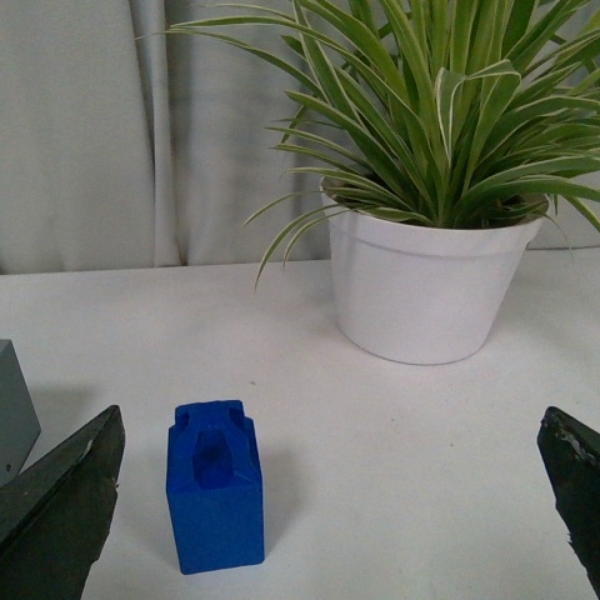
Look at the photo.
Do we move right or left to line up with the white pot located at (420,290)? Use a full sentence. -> Measured against the claw, the white pot lies right.
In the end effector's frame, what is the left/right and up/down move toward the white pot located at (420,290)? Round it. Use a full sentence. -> In gripper coordinates, pointing the fingers straight at the white pot located at (420,290) calls for a shift of 9 cm right and 10 cm down.
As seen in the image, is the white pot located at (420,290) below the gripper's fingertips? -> No.
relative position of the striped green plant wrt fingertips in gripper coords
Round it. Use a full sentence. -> In the end effector's own frame, reaching the striped green plant takes a move of 11 cm right, 2 cm up and 26 cm forward.
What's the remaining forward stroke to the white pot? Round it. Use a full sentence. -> Projected onto the approach axis, the distance from the fingertips to the white pot comes to 24 cm.
